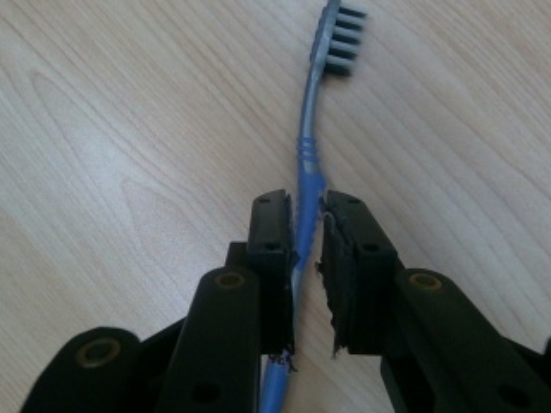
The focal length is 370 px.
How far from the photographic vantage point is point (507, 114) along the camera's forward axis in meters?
0.152

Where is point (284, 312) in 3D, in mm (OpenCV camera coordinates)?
(2, 23, 81)

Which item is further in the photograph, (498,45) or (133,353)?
(498,45)

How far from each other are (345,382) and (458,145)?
4.21 inches

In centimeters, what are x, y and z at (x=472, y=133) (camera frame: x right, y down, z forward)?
(7.9, -2.9, 15.2)

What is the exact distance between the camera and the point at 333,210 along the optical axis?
0.097 metres

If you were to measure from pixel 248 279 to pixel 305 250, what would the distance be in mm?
68

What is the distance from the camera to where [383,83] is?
0.498 feet

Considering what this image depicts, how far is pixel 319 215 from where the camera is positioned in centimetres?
14.8

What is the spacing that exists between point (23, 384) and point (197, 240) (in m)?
0.096

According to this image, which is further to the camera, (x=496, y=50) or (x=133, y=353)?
(x=496, y=50)

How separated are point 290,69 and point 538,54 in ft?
0.327

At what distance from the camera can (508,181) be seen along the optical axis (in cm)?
15.2

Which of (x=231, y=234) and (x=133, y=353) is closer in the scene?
(x=133, y=353)

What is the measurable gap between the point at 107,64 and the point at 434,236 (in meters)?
0.152

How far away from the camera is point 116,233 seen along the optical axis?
15.3 cm

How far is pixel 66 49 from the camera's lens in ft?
0.501

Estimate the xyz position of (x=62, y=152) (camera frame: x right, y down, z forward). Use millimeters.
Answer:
(-88, -23, 153)

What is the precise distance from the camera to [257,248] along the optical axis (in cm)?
7.9

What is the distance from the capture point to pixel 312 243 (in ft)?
0.481

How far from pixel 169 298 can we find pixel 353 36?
0.416ft
